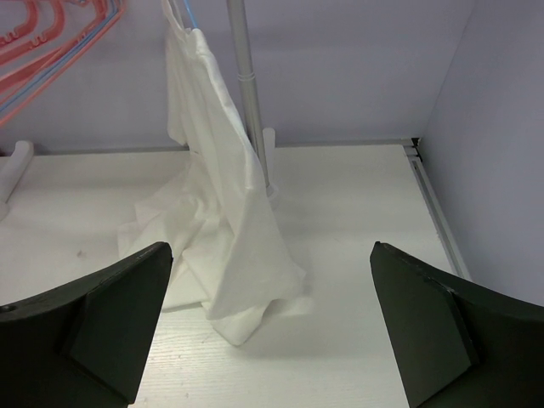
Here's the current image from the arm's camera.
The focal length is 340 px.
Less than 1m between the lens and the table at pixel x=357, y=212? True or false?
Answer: true
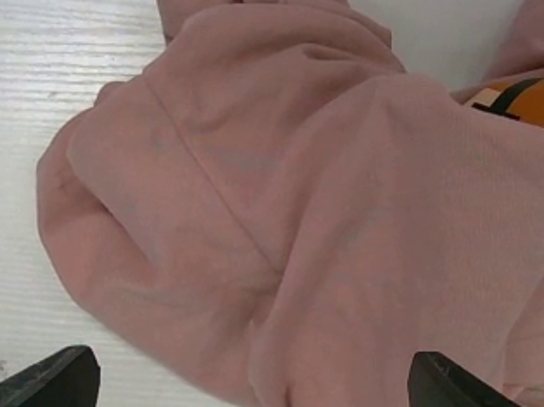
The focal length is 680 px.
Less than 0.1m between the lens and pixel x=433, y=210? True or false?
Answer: false
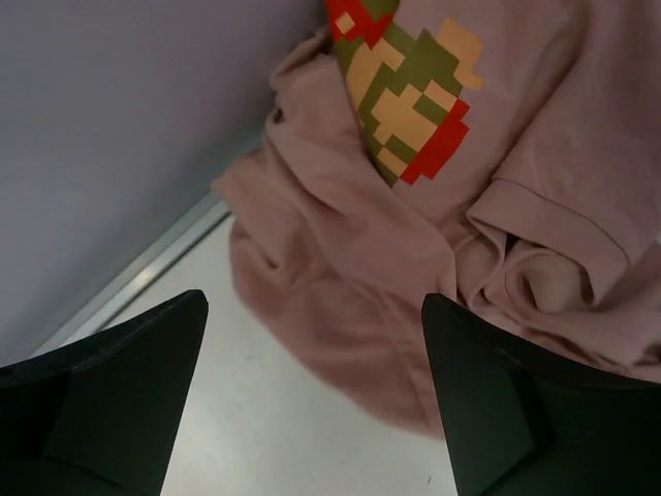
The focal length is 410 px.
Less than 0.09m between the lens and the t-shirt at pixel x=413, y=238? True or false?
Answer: false
